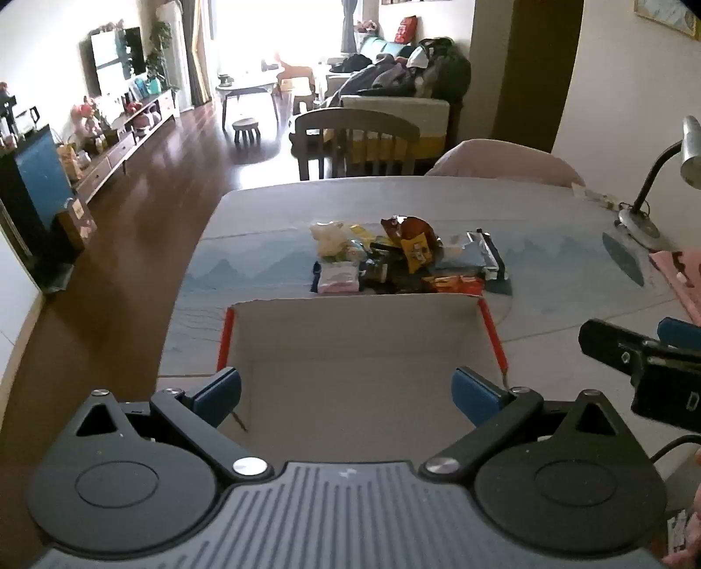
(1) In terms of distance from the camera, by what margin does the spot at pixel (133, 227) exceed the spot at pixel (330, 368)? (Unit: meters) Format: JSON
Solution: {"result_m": 1.376}
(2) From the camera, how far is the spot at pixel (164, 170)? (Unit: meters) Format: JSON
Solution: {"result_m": 2.287}
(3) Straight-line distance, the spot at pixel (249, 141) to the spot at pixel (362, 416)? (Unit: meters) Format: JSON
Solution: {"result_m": 2.869}
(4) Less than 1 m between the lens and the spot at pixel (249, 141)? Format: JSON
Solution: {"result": false}
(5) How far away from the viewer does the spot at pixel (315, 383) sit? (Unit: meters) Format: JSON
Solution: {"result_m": 0.367}
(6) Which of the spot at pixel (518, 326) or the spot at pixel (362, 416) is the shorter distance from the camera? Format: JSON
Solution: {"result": "spot at pixel (362, 416)"}
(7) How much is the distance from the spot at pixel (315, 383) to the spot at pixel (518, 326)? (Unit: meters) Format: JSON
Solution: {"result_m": 0.297}
